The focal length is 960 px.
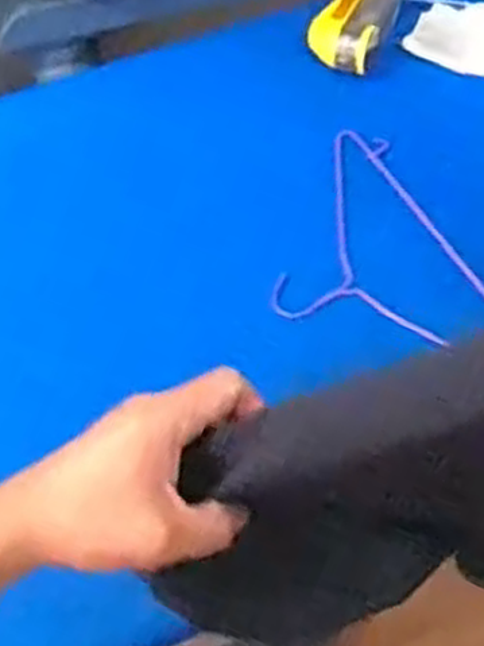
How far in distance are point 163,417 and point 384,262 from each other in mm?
739

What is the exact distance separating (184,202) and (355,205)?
1.047 feet

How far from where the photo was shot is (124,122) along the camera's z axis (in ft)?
4.379

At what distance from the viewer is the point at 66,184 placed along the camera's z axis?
1.357m

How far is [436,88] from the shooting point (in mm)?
1252

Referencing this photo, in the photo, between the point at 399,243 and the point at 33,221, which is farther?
the point at 33,221

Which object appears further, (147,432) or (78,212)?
(78,212)

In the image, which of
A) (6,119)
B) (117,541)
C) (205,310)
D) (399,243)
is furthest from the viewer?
(205,310)

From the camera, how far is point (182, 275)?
1428mm

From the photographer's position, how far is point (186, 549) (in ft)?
1.490

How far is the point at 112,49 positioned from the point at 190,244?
304 mm

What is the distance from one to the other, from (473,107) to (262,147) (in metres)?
0.297

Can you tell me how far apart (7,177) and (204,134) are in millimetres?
284

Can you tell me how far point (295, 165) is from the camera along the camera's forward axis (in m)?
1.351

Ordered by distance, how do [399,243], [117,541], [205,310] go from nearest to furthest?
[117,541], [399,243], [205,310]

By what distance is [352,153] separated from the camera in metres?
1.169

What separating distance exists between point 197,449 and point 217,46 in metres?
0.949

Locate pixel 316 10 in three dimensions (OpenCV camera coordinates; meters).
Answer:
(0.099, -0.420, 1.276)

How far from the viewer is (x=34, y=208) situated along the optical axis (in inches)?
53.21

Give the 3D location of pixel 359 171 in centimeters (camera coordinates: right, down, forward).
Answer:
(14.3, -18.5, 117.1)

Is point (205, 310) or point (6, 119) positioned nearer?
point (6, 119)

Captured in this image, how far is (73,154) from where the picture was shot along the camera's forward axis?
1339 mm

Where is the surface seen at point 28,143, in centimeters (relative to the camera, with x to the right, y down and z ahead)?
(-29.5, -24.9, 130.9)
